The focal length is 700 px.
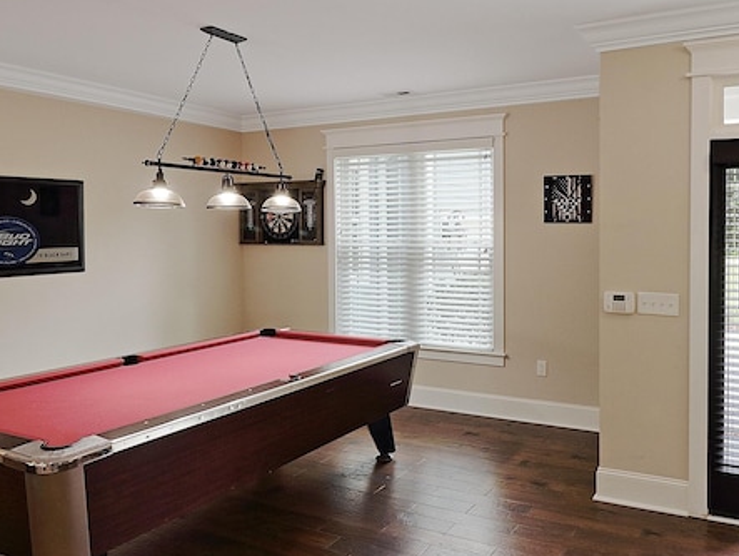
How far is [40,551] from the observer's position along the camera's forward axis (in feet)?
7.51

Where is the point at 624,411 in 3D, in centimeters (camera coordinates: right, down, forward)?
(145, 76, 390)

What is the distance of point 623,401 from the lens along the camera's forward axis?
12.8 ft

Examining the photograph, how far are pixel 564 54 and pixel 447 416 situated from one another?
295 centimetres

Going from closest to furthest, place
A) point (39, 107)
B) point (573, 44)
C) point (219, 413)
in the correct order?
point (219, 413), point (573, 44), point (39, 107)

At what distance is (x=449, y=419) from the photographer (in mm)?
5706

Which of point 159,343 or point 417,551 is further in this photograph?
point 159,343

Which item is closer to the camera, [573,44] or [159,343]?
[573,44]

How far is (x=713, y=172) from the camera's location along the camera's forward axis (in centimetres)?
363

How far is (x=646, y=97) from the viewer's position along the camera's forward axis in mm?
3778

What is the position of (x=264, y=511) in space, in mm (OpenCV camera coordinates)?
(-588, 1309, 3832)

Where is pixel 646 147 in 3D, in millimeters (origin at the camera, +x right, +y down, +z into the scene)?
(1493, -697, 3783)

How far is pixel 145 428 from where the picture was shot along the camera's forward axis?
8.44 feet

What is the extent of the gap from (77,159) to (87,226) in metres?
0.50

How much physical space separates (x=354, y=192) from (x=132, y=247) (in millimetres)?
1993

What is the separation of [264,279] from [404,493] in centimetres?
331

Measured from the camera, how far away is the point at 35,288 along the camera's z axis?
16.4ft

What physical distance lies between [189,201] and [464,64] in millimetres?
2824

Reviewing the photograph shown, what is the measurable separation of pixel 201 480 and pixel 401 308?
3.56 meters

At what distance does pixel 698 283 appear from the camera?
3659mm

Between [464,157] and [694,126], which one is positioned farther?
[464,157]

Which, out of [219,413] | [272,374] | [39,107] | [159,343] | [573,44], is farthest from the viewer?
[159,343]

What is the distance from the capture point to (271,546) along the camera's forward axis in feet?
11.1
